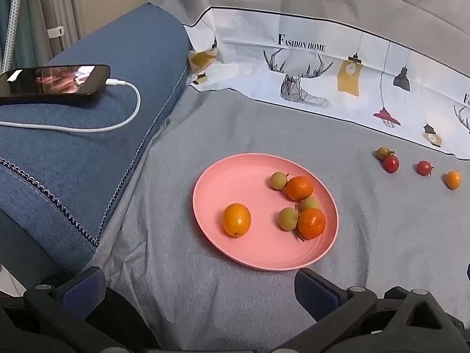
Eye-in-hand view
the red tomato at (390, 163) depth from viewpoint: 45.0 cm
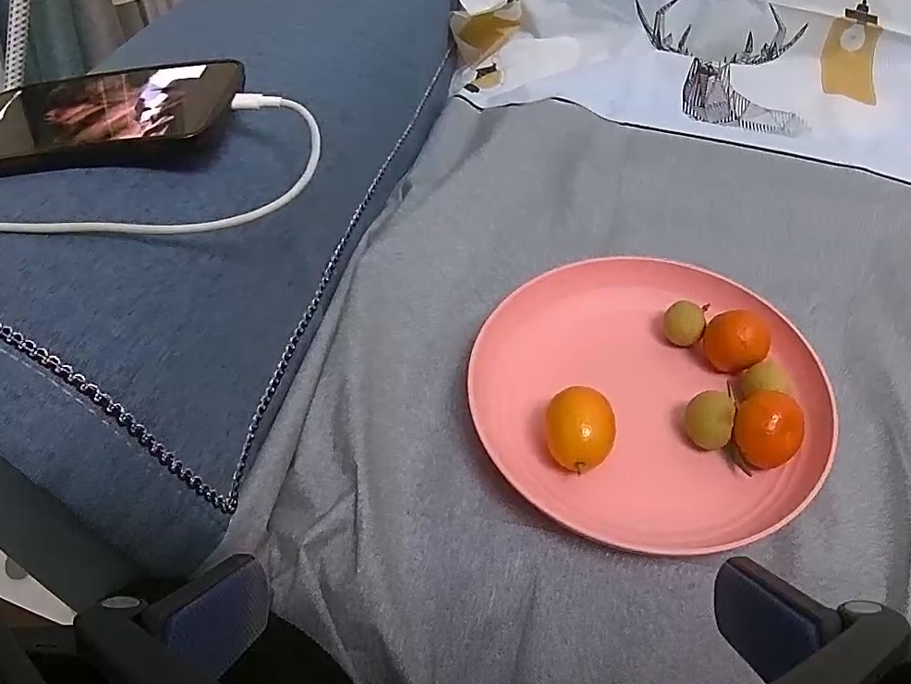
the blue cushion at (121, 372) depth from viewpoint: 22.5 cm
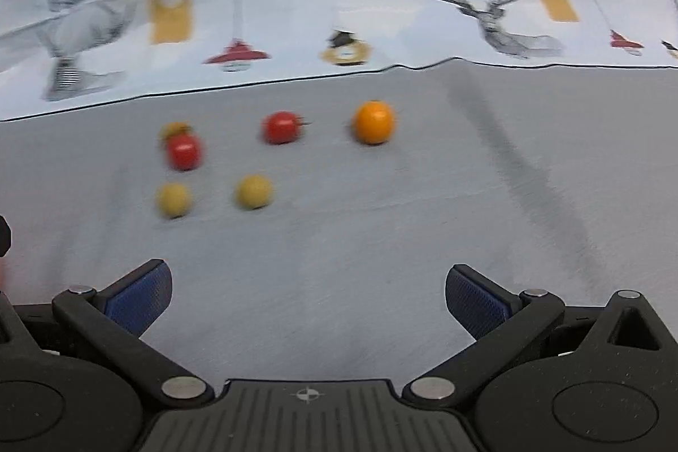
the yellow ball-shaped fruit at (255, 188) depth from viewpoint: 32.4 cm
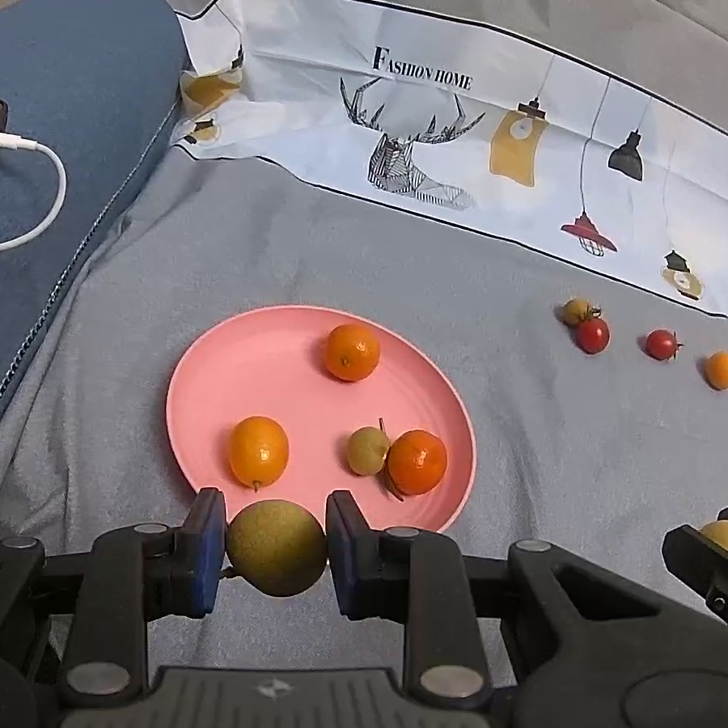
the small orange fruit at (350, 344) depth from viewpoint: 40.2 cm
